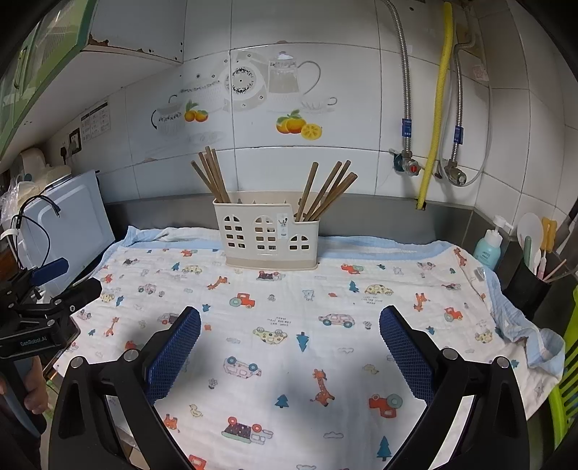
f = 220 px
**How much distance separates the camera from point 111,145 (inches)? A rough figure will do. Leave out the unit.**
18

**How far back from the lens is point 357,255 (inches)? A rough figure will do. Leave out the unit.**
19

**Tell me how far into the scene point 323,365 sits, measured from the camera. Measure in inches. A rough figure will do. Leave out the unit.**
10

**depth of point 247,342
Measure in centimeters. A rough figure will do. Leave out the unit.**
30

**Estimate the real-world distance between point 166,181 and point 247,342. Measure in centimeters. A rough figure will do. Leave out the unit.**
47

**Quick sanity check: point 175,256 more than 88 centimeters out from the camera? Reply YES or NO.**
NO

